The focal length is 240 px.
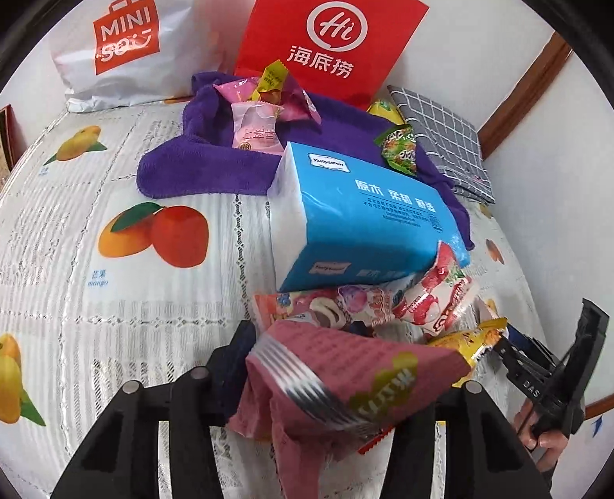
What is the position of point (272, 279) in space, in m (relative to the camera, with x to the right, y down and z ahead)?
(-0.022, 0.019, 0.156)

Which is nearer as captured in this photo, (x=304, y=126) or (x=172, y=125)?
(x=172, y=125)

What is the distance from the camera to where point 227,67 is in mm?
279

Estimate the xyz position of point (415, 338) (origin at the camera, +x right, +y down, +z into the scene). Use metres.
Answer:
(0.087, 0.069, 0.168)

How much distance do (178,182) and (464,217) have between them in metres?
0.318

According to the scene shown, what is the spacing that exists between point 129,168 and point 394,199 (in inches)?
8.48

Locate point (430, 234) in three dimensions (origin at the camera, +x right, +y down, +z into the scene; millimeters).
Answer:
(86, -12, 152)

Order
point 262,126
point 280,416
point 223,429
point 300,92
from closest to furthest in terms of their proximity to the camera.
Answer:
point 280,416 < point 223,429 < point 262,126 < point 300,92

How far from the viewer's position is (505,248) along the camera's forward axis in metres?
0.384

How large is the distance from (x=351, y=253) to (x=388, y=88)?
17.40 inches

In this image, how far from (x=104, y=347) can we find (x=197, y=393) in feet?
0.269

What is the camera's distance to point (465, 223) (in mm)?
267

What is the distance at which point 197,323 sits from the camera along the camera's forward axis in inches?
4.77

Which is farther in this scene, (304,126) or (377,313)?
(304,126)

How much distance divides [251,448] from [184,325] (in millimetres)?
77

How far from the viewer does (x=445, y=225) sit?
16.8 centimetres

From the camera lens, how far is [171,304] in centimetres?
12.0

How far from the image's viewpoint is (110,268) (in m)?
0.114

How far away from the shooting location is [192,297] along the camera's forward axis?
0.128m

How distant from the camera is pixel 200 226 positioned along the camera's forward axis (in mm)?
157

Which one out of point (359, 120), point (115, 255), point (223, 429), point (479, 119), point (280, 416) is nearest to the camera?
point (280, 416)

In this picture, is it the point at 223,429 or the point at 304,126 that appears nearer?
the point at 223,429

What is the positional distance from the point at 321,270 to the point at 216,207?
0.095 m
